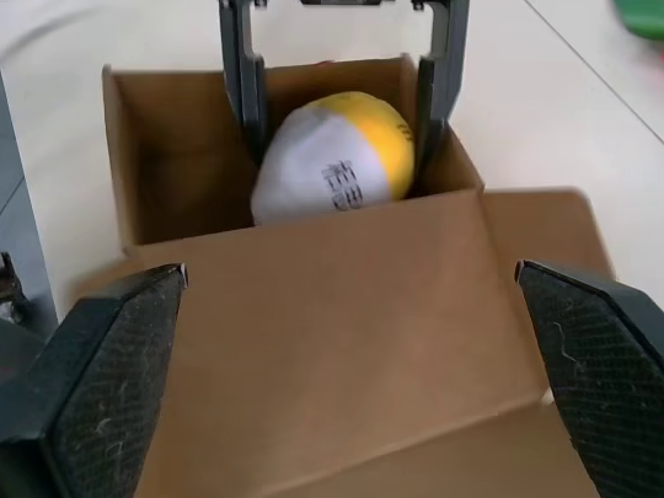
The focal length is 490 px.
- Does the surface at (320, 469) or the surface at (327, 182) sit farther from the camera?
- the surface at (327, 182)
- How far does the surface at (399, 208) lie from the point of view of this shot?
- 19.6 centimeters
- Could you estimate how far the surface at (69, 416) is from the camera?
- 5.7 centimeters
- Between the surface at (448, 309) and the surface at (320, 469), what's the distance?
- 7.8 centimeters
